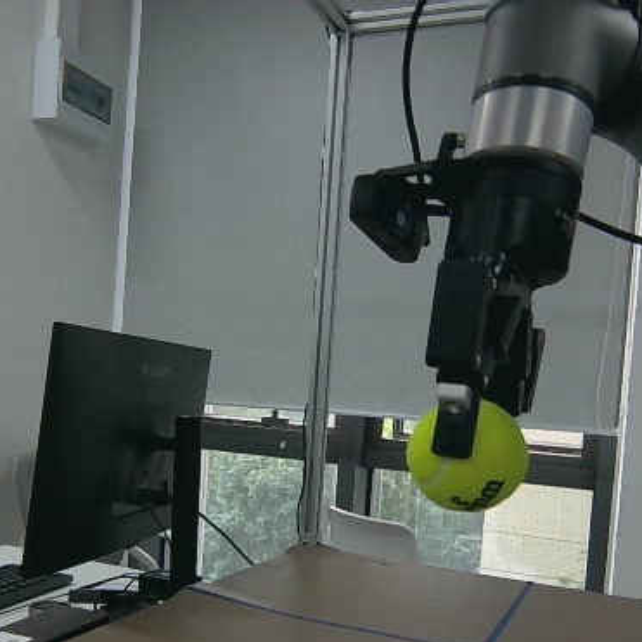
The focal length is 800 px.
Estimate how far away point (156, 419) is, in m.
1.249
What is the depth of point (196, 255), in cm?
280.1
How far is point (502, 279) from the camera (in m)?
0.451
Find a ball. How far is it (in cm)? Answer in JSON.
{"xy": [476, 483], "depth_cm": 45.7}
